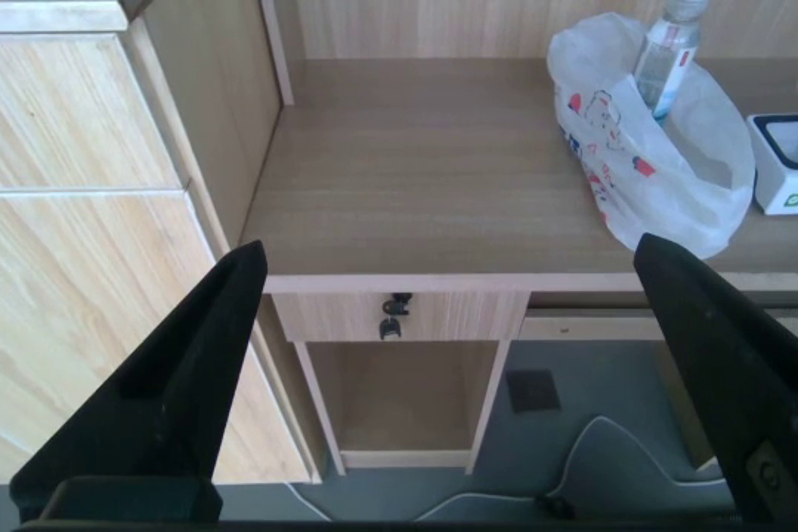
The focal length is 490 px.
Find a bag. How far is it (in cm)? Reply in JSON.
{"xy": [656, 142], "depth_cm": 44.9}
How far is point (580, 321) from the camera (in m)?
0.56
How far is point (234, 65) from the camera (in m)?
0.50
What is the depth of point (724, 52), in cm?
76.2
